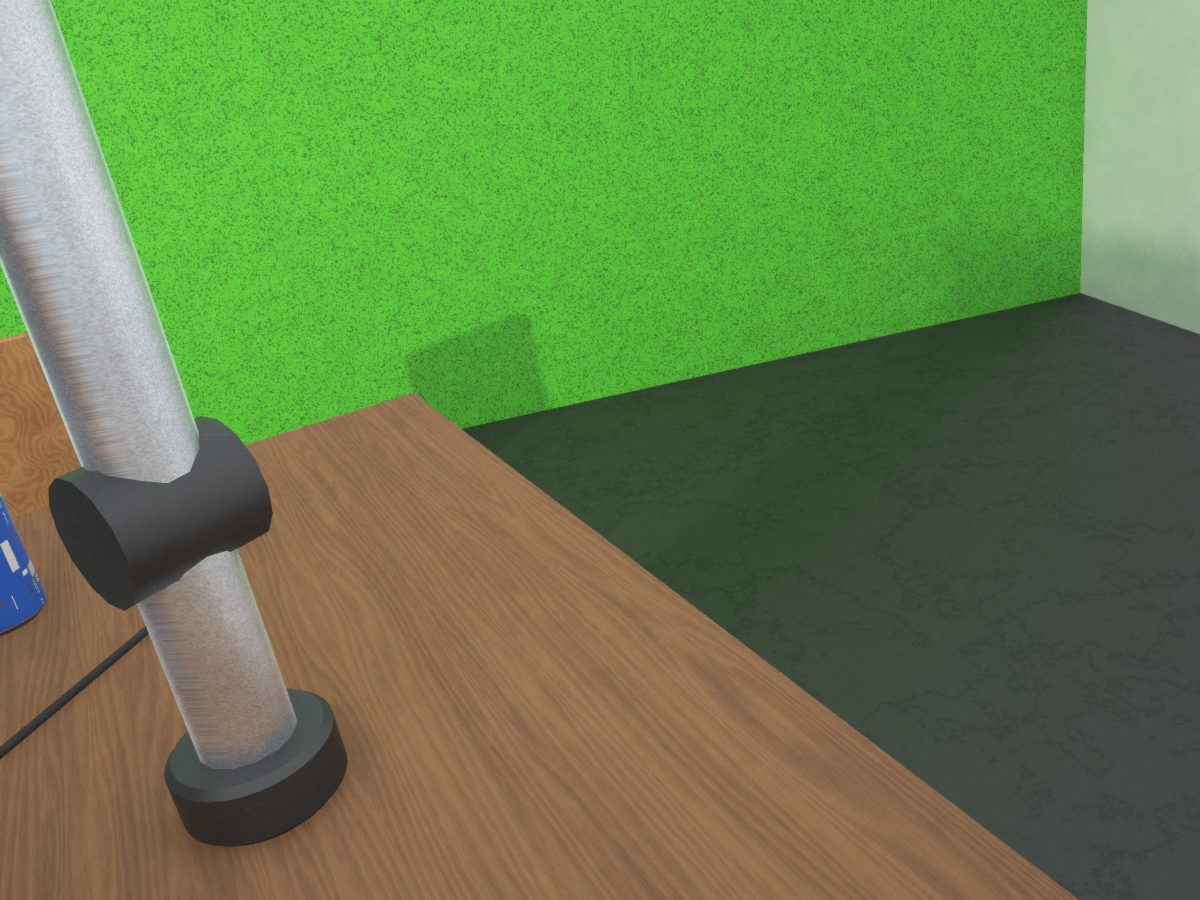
If you stretched a string from the point at (x=842, y=213) straight to the point at (x=84, y=422), how long would it be? I need it in meters. Round it. -> Straight line: 3.1 m.
What depth would a depth sensor at the camera report for the point at (x=1083, y=279)? I need it in meters. Round it. -> The camera is 3.4 m from the point at (x=1083, y=279).
How far does the point at (x=946, y=494) sit from the point at (x=1083, y=279)? I need it in meters. Round it. -> 1.6 m
Compared to the point at (x=68, y=343), how much farther from the lens is the point at (x=654, y=55)? I need it in meters. Round it. -> by 2.5 m
Say how far the point at (x=133, y=622) is from the point at (x=68, y=343). I need it in meters. Round it. -> 0.4 m
Can you tell me which is farther away, the point at (x=84, y=422) or the point at (x=133, y=622)? -> I'd go with the point at (x=133, y=622).
Order the point at (x=946, y=494) and the point at (x=842, y=213) by distance to the camera: which is closest? -> Should be the point at (x=946, y=494).
